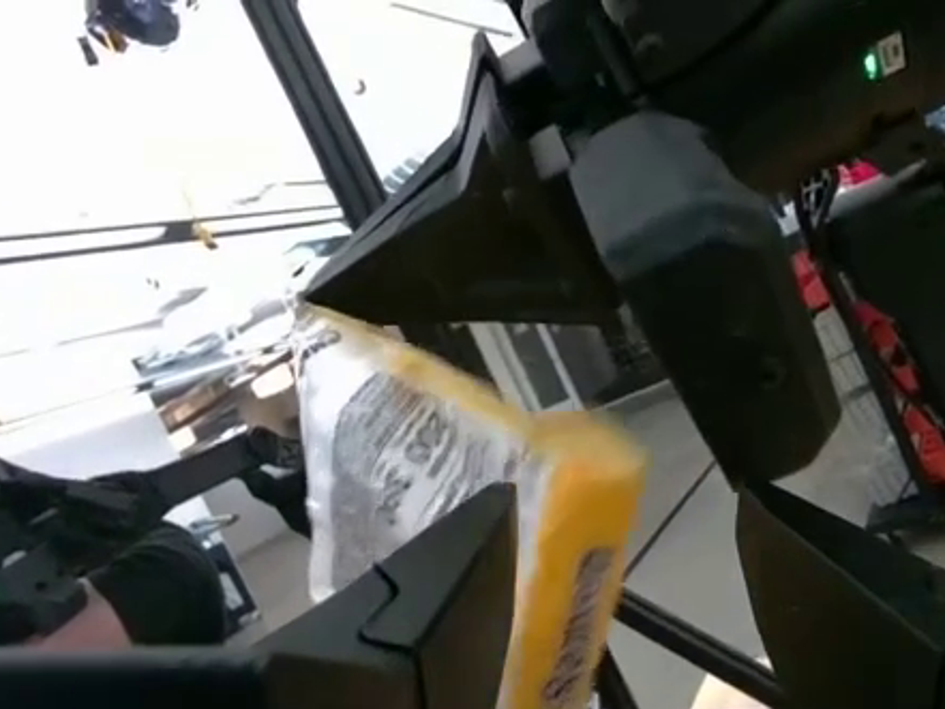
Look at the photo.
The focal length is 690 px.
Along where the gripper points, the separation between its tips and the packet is 3.4 cm.
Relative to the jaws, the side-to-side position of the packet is 4.0 cm to the left.
